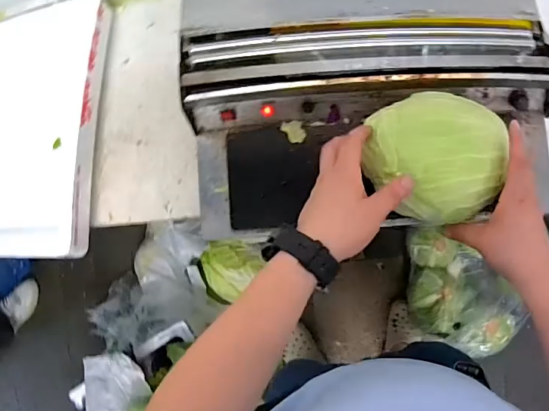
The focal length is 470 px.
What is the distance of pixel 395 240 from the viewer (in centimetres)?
141.6

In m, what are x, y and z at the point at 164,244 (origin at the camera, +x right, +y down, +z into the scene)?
(-0.332, 0.117, 1.379)

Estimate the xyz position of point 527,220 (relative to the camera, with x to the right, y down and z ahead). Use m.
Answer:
(0.243, 0.014, 0.404)

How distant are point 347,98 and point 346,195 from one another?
206 mm

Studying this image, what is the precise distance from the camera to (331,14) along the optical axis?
22.27 inches

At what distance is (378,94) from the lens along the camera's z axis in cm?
58.1

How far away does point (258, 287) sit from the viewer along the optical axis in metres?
0.38

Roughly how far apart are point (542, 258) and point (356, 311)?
1.07m

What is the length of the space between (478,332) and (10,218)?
1213 mm

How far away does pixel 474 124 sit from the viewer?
1.477 feet

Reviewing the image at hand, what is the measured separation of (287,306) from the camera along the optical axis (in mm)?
385

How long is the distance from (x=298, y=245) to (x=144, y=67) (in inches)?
21.02

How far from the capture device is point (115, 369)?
3.506 ft

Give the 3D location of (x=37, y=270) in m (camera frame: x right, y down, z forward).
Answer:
(-0.867, 0.228, 1.530)

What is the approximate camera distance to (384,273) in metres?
1.43

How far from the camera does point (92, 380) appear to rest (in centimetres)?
110.9

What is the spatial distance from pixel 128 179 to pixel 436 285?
0.93 meters
